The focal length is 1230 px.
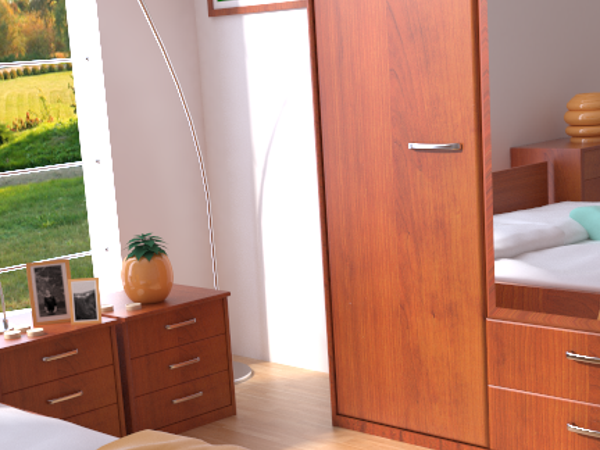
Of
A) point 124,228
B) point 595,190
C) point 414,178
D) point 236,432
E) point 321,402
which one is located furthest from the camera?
point 124,228

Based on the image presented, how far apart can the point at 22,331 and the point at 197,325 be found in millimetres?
609

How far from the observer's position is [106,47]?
4538 mm

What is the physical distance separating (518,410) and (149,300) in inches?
48.8

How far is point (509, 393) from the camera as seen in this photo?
3.44 meters

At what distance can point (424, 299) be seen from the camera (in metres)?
3.60

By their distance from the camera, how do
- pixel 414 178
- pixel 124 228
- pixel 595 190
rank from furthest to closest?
pixel 124 228, pixel 414 178, pixel 595 190

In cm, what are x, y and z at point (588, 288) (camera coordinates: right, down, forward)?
(74, 16, 320)

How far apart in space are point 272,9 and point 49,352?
1.59 metres

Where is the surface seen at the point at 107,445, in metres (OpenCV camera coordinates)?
(-0.45, 0.51, 2.81)

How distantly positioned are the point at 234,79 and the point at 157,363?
4.30 ft

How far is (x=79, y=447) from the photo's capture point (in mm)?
2855

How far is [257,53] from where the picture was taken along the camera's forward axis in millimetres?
4615

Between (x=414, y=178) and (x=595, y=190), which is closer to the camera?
(x=595, y=190)

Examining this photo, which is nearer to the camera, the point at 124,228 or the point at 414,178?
the point at 414,178

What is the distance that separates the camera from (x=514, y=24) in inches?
128

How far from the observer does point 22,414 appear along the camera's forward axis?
124 inches

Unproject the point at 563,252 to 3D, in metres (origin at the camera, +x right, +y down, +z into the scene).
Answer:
(0.68, 0.07, 3.24)

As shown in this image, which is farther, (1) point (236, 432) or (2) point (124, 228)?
(2) point (124, 228)

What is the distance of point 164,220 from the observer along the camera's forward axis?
4.77m

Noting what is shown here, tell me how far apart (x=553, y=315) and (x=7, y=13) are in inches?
150

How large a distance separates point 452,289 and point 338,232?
46 centimetres

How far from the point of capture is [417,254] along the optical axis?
360cm
